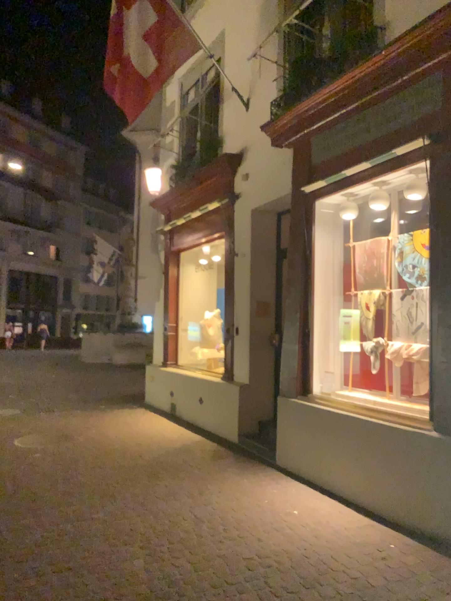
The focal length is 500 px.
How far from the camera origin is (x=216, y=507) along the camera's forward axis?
3971mm

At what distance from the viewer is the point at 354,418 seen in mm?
4125

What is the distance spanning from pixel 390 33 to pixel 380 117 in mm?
757

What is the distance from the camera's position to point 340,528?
359 cm

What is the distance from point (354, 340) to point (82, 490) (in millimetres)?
2825

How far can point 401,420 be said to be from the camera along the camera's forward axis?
12.5ft

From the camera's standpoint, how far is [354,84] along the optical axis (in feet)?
14.3

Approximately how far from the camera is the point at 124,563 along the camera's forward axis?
123 inches

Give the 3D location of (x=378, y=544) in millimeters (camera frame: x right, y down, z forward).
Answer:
(1015, 1658, 3336)

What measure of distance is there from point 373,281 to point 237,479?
86.1 inches

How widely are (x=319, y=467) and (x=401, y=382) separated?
105 cm

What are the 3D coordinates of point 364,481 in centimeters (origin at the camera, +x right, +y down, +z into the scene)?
(110, 148, 399)

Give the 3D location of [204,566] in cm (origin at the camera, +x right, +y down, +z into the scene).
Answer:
(-12, 166, 308)

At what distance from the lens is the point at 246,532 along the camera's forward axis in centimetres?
352

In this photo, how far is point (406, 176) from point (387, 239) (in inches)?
22.5

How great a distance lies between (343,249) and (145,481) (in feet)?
9.43

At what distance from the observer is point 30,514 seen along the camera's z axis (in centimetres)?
391

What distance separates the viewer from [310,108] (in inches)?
196
